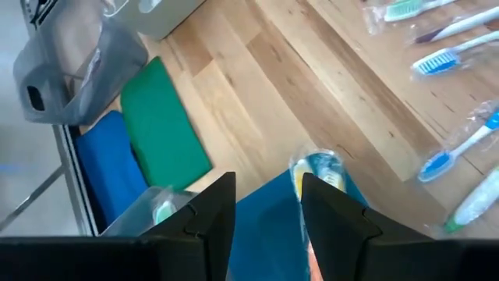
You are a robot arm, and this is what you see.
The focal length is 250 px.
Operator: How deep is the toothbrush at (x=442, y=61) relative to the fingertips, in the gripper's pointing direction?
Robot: 13.8cm
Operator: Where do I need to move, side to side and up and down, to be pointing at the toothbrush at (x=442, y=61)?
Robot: right by 16.0cm / up by 4.8cm
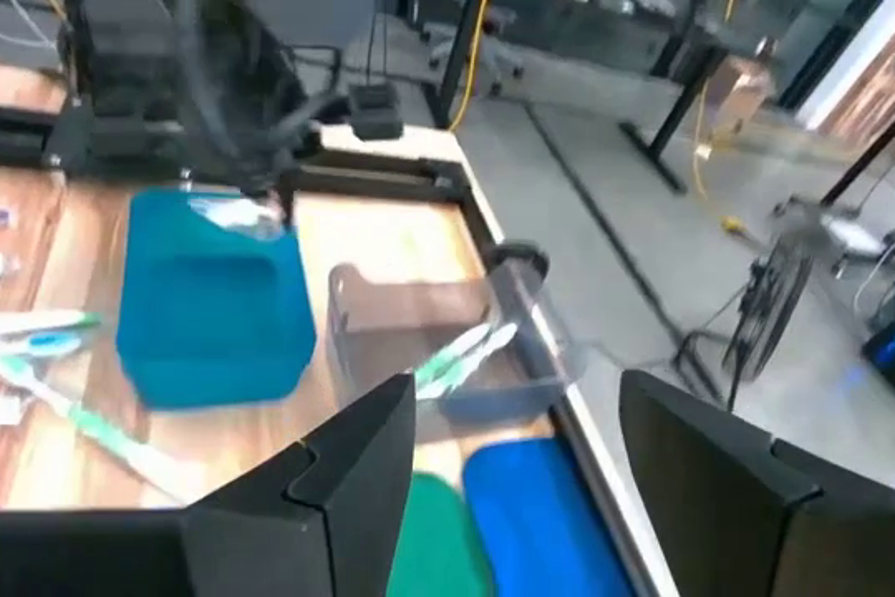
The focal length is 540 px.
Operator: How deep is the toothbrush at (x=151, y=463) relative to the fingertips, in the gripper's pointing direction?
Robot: 19.8cm
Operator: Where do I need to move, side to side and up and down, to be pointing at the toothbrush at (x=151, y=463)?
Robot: left by 22.9cm / down by 17.4cm
